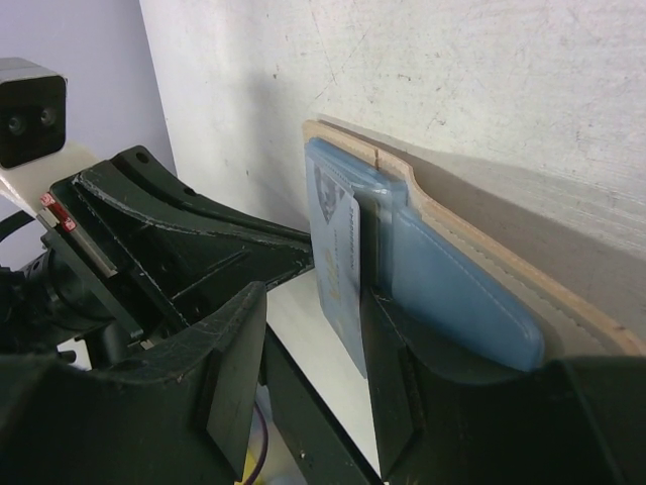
estimated 3D distance, the spot at <112, 198> to the spot at <408, 178> (m)	0.14
distance to the spot at <319, 421> minus distance to the spot at <232, 359> (m)	0.22
the spot at <116, 302> z-depth (m)	0.20
the spot at <281, 263> distance to camera (m)	0.21
viewer distance to the spot at <408, 178> (m)	0.13
